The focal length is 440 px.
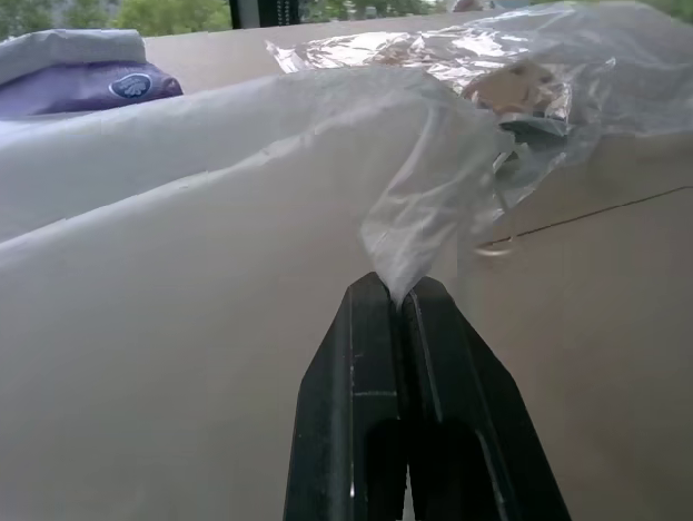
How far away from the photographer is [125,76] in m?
0.329

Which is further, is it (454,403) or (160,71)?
(160,71)

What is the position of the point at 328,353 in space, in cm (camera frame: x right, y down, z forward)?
(-0.3, 1.4, 6.9)

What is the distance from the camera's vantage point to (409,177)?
0.099 meters

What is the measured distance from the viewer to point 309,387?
0.065 metres

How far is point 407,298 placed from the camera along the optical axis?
7.8 centimetres

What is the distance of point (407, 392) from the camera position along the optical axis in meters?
0.065

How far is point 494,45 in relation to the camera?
366 millimetres

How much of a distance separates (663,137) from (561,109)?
8.2 centimetres

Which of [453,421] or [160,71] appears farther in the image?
[160,71]

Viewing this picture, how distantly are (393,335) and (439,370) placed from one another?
0.036ft

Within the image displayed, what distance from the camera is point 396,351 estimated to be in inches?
2.73

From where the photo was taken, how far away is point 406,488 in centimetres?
6.3

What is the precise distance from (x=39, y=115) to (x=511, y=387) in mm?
299

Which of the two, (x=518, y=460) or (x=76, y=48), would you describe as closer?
(x=518, y=460)

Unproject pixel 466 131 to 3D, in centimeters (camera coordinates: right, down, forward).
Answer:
(2.9, -3.2, 10.7)

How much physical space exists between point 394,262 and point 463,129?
0.143ft
